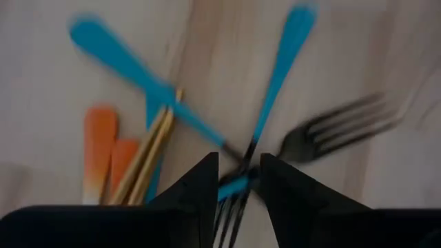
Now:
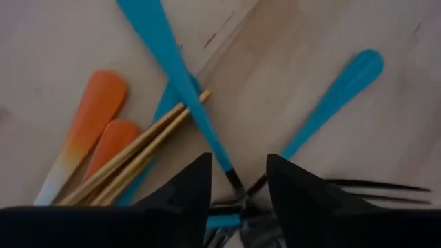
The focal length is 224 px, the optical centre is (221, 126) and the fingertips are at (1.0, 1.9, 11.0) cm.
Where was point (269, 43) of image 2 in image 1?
[215, 33]
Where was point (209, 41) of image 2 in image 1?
[168, 49]
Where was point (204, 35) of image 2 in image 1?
[161, 47]
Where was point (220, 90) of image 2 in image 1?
[191, 85]
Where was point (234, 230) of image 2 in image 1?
[246, 190]
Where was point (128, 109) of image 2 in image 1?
[124, 128]
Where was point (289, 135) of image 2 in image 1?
[258, 100]
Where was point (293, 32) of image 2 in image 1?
[229, 17]
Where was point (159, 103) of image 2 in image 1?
[146, 114]
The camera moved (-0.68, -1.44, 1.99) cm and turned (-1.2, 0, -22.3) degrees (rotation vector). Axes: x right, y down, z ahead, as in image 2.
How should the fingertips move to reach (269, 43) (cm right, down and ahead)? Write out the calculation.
In image 1: (215, 33)
Lens distortion: small
Without the rotation = (215, 33) rotated by (1.2, 0, 22.3) degrees = (252, 32)
Disparity in x = 252 − 269 = -17 px
Pixels from centre = 252 − 221 = 31 px
Depth = (focal length × move right − pixels from centre × move ahead) ÷ disparity = (224 × (-0.68) − 31 × 1.99) ÷ (-17) = (-152.32 − 61.69) ÷ (-17) = -214.01 ÷ (-17) = 12.6 cm
Right of the camera = (x − centre x) × depth ÷ focal length = (269 − 221) × 12.6 ÷ 224 = 2.7 cm
Down from the camera = (y − centre y) × depth ÷ focal length = (43 − 126) × 12.6 ÷ 224 = -4.7 cm
From the fingertips = (right, down, depth) − fingertips = (2.7, -4.7, 12.6) − (1.0, 1.9, 11.0) = (1.7, -6.6, 1.6) cm
Between the fingers? no
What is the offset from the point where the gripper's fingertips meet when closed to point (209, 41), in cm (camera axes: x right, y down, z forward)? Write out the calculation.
In image 1: (168, 49)
Lens distortion: small
Without the rotation = (168, 49) rotated by (1.2, 0, 22.3) degrees = (202, 29)
Disparity in y = 29 − 41 = -12 px
Pixels from centre = 29 − 126 = -97 px
Depth = (focal length × move down − pixels from centre × move ahead) ÷ disparity = (224 × (-1.44) − (-97) × 1.99) ÷ (-12) = (-322.56 − (-193.03)) ÷ (-12) = -129.53 ÷ (-12) = 10.8 cm
Right of the camera = (x − centre x) × depth ÷ focal length = (209 − 221) × 10.8 ÷ 224 = -0.6 cm
Down from the camera = (y − centre y) × depth ÷ focal length = (41 − 126) × 10.8 ÷ 224 = -4.1 cm
From the fingertips = (right, down, depth) − fingertips = (-0.6, -4.1, 10.8) − (1.0, 1.9, 11.0) = (-1.6, -6.0, -0.2) cm
Between the fingers? no
